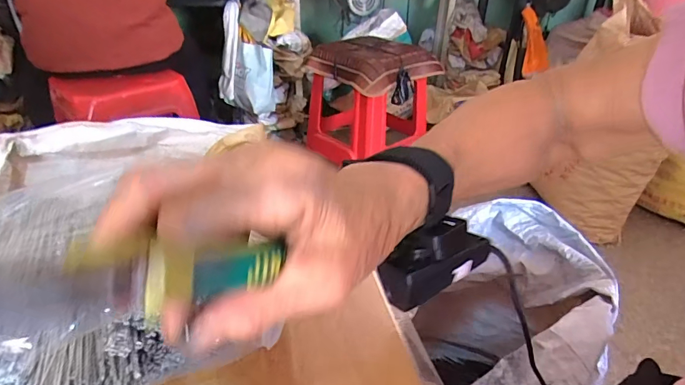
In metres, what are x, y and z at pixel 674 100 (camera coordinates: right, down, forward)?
(0.194, -0.054, 0.240)

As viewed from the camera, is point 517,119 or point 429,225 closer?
point 429,225

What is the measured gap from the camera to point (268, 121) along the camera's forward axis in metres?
1.953

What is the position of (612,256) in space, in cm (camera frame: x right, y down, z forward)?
(88.6, 21.0, 135.6)

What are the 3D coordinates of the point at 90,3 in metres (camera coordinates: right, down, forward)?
(-0.684, -0.514, 1.175)

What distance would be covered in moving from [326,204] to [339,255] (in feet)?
0.071

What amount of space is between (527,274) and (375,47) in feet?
3.868

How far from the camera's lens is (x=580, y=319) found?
51.5 centimetres

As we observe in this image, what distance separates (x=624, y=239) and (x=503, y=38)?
4.402ft

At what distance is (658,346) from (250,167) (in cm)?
130.7

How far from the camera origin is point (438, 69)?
1.595m

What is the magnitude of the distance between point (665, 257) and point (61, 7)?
1981 millimetres

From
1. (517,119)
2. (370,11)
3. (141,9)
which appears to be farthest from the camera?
(370,11)

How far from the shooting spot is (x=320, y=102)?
1698 millimetres

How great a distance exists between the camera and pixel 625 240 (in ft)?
4.612

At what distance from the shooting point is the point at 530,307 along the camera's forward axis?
69.9 centimetres

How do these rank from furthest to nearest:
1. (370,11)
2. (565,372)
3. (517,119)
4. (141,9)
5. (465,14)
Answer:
(465,14) → (370,11) → (141,9) → (565,372) → (517,119)

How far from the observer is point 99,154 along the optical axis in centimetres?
49.8

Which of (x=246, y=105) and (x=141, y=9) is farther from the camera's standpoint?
(x=246, y=105)

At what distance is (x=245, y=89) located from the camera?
1.816 m

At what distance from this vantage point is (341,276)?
0.171 m

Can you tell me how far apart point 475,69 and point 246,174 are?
236.7cm

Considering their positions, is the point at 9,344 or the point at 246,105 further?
the point at 246,105
